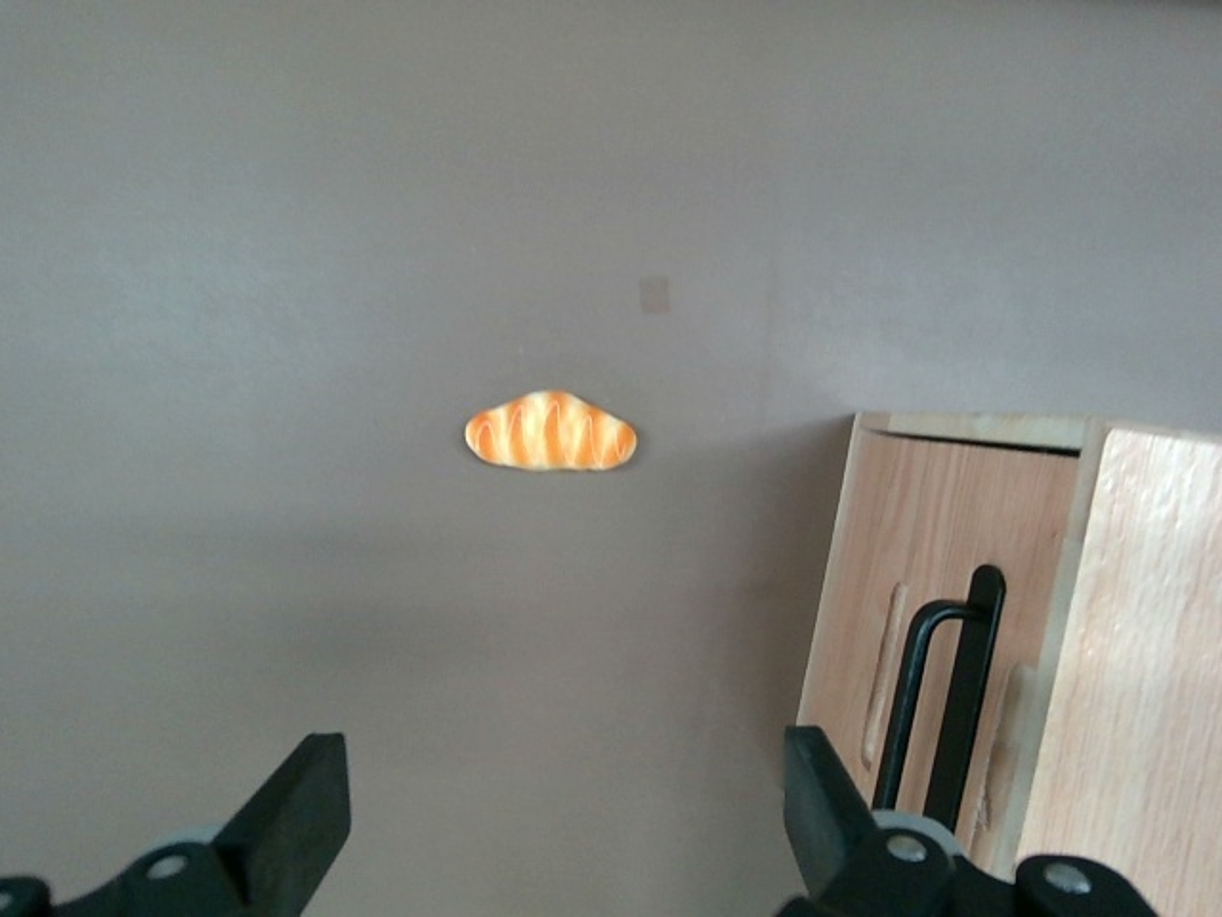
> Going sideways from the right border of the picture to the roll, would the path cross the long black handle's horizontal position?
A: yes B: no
A
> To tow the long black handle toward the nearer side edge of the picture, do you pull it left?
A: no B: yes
A
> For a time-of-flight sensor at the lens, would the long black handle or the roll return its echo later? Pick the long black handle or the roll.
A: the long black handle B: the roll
B
